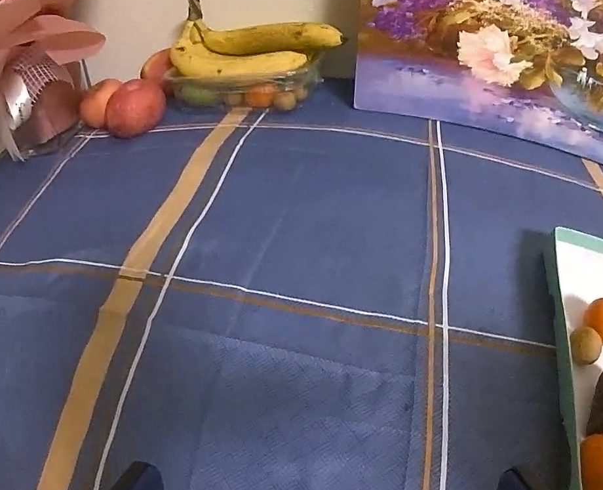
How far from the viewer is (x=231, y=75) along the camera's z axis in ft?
1.424

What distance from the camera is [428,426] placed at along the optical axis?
20.3 centimetres

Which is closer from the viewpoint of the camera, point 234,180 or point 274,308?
point 274,308

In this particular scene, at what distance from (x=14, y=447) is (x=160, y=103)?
0.398 metres

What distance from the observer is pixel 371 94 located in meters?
0.450

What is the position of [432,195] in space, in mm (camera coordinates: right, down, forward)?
(114, -48, 341)

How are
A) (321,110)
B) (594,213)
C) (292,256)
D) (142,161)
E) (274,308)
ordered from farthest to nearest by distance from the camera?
(321,110)
(142,161)
(594,213)
(292,256)
(274,308)

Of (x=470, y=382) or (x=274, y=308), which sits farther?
(x=274, y=308)

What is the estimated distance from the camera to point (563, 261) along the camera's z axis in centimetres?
28.5

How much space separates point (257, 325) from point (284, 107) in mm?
297

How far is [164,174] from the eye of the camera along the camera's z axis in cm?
38.6

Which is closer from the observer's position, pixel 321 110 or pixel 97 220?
pixel 97 220

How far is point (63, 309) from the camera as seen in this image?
0.275m

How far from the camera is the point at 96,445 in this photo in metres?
0.200

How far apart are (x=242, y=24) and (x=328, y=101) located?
0.544ft

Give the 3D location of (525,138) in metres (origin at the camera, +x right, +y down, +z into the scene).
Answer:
(0.265, -0.146, 0.426)

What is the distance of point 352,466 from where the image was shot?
18.9cm

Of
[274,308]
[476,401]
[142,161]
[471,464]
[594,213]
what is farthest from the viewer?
[142,161]

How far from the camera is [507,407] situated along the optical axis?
20.7 centimetres

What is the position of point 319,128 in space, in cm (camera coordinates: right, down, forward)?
(1.8, -12.7, 42.6)

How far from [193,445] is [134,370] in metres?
0.068

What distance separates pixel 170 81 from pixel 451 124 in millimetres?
336

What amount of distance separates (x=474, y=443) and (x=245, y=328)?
159 millimetres
